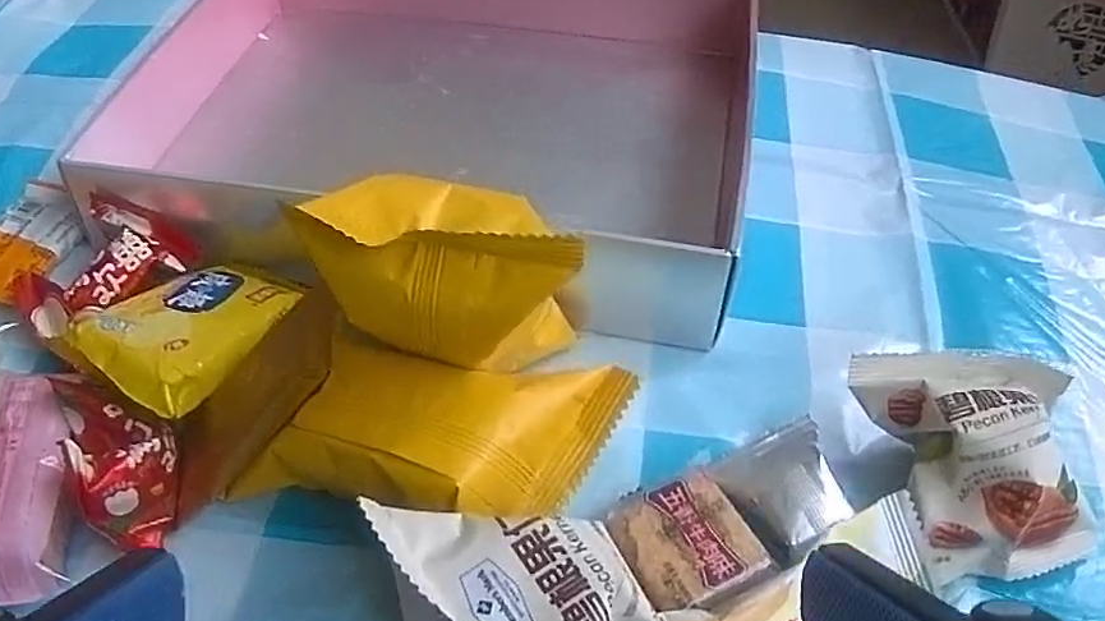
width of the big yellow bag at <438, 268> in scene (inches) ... 2.4
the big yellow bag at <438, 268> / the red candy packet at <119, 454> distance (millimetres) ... 116
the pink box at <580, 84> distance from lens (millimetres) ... 428
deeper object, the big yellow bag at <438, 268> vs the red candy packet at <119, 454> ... red candy packet
